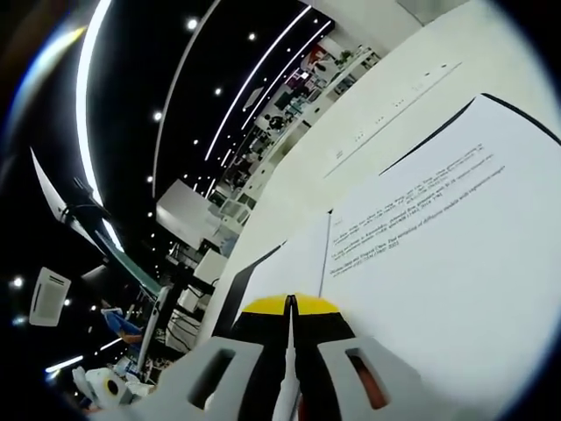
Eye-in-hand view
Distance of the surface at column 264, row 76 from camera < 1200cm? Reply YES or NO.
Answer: YES
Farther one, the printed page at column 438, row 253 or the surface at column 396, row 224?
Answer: The surface at column 396, row 224 is further away.
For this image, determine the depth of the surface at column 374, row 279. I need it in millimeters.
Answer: It's 108mm away.
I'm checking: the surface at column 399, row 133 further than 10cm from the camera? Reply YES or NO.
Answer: YES
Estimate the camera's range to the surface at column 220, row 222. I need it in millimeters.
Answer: I'd say 4090mm.
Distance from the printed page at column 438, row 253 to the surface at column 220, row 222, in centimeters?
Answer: I get 433.6cm.
